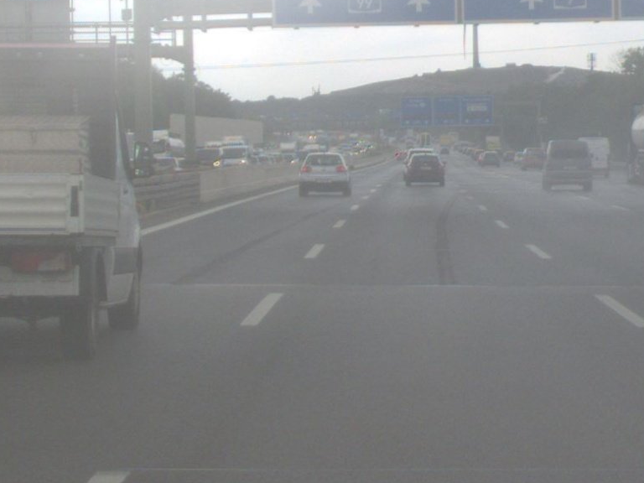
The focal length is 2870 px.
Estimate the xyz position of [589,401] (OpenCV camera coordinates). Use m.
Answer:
(1.58, 0.94, 16.97)

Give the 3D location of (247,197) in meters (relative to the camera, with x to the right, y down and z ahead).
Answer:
(-1.97, -1.16, 76.22)

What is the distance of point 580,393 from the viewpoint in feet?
56.8

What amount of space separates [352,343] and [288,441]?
7.47m

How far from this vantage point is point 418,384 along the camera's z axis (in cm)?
1822

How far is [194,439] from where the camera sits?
48.2 ft

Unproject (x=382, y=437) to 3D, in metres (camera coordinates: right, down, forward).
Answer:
(0.31, 1.00, 14.78)

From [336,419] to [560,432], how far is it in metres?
1.44

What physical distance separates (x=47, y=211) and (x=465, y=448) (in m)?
4.59

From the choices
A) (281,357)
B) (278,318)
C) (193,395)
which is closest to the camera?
(193,395)

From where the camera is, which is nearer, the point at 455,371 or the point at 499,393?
the point at 499,393

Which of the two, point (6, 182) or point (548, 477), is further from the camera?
point (6, 182)

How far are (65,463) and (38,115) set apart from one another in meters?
6.45

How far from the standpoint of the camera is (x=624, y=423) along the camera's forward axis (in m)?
15.6

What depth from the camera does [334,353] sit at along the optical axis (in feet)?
68.5

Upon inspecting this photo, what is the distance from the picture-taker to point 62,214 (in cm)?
1795

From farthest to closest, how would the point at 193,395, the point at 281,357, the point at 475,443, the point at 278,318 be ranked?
the point at 278,318
the point at 281,357
the point at 193,395
the point at 475,443

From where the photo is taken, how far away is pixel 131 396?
17164mm

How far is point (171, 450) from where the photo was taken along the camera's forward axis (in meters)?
14.1

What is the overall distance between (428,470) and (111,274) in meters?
7.95

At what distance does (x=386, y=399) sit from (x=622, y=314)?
8564 mm

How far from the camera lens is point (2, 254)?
18223 millimetres

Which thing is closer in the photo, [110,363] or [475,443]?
[475,443]
